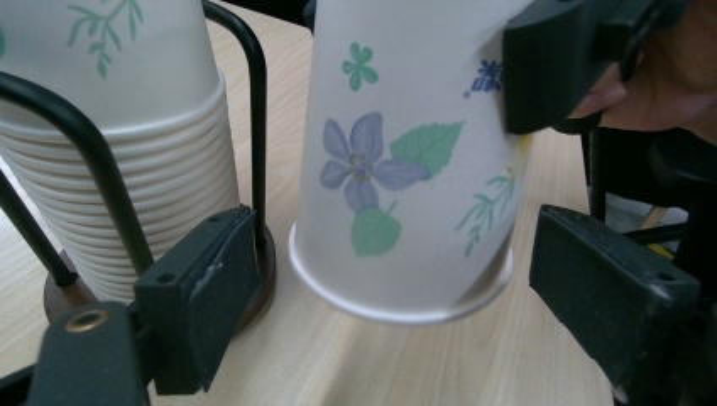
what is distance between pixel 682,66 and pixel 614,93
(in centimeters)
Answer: 2.7 centimeters.
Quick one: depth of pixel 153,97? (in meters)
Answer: 0.104 meters.
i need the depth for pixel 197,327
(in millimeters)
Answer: 66 millimeters.
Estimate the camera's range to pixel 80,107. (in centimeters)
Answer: 9.6 centimeters.
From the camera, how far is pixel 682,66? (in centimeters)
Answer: 15.2 centimeters.
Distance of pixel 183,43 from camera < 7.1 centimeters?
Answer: No.
